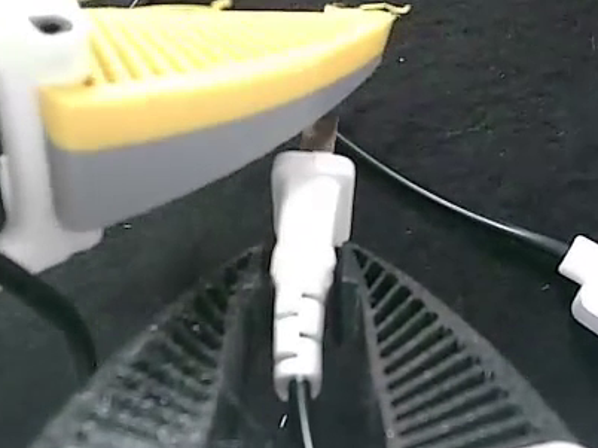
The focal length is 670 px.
Q1. Can you tell how far the white two-prong plug at (307, 234) is from the camera, in centimetres? Digits only.
A1. 12.8

Q2. What depth does the camera see the spot at (152, 375) at, in centimetres? Digits only.
A2. 9.8

Q3. Q: distance between the spot at (165, 302) and the white two-prong plug at (307, 234), in centimetres? Digits only.
A3. 8.3

